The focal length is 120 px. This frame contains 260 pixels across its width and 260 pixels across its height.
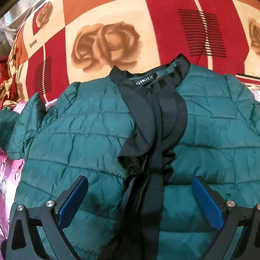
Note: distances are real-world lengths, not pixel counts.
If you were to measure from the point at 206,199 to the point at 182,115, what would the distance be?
12.1cm

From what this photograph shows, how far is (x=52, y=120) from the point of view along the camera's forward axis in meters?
0.218

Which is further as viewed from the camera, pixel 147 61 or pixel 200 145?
pixel 147 61

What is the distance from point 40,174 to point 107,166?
0.114m

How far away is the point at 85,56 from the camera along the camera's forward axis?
0.925 ft

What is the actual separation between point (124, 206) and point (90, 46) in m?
0.359

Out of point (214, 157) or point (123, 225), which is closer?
point (123, 225)

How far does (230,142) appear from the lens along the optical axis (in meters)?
0.123

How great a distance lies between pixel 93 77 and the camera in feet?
0.983

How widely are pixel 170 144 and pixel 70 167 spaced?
0.128 m

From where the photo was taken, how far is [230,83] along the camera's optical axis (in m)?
0.173

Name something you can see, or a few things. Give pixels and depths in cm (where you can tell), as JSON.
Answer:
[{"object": "dark green quilted jacket", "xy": [89, 144], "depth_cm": 15.8}, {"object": "blanket", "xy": [104, 26]}]

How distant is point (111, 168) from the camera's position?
0.132m

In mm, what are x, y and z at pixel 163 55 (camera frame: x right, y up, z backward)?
(72, 173, -240)

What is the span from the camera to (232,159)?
0.109 m

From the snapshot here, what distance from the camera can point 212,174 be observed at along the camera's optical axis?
0.341 feet

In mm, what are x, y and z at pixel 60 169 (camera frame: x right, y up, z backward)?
(-94, -50, -141)

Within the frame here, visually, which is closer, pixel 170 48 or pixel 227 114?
pixel 227 114
